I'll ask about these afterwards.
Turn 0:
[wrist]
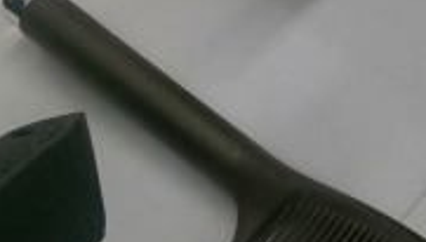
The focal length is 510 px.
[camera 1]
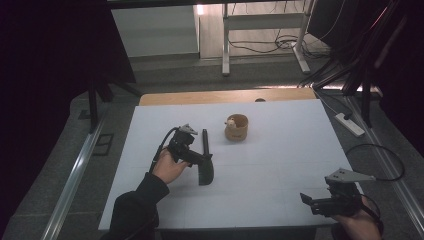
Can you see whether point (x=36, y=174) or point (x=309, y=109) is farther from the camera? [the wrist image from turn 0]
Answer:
Point (x=309, y=109).
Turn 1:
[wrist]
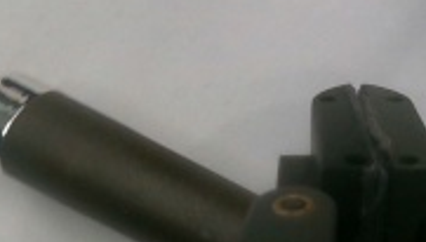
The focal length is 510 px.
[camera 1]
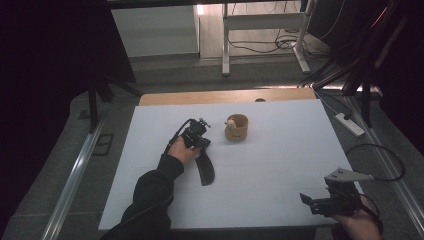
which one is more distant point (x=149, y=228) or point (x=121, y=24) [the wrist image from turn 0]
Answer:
Point (x=121, y=24).
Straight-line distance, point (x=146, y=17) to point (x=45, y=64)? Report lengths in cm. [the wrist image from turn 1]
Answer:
About 2.4 centimeters.
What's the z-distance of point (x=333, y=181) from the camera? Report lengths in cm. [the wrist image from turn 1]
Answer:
About 8.0 centimeters.
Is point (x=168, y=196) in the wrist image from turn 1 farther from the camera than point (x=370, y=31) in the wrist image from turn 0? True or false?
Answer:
False.
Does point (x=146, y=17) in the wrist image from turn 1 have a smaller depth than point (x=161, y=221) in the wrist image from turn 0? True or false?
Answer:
True.
